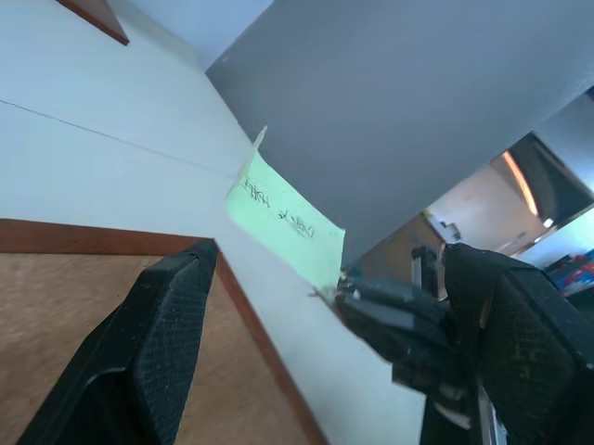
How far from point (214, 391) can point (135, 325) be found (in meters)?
0.164

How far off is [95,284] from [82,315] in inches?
0.85

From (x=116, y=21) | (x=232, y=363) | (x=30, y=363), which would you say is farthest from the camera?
(x=116, y=21)

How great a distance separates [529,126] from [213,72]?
0.672 m

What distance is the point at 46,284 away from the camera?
0.167m

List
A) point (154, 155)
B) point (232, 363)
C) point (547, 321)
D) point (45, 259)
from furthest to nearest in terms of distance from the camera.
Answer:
1. point (154, 155)
2. point (232, 363)
3. point (45, 259)
4. point (547, 321)

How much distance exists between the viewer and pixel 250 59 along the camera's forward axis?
0.816 m

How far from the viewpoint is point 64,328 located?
0.160m

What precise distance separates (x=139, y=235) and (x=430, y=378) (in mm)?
191

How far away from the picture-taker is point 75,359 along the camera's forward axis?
59mm

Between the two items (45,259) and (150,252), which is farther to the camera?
(150,252)

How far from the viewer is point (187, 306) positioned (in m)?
0.080

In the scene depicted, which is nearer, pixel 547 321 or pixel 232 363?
pixel 547 321

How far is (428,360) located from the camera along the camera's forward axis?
0.484 feet

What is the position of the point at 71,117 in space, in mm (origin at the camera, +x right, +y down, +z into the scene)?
(-175, -84, 280)

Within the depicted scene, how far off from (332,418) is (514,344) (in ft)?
0.892

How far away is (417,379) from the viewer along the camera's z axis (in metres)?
0.153

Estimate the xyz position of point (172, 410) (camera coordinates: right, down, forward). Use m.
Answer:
(-0.024, 0.036, 0.070)

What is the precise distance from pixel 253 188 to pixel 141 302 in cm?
8.8

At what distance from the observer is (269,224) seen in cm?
14.8

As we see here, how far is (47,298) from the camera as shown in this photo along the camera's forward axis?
0.532 ft

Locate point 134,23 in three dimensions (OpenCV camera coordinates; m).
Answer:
(-0.253, -0.312, 0.558)

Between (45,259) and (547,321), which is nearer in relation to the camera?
(547,321)
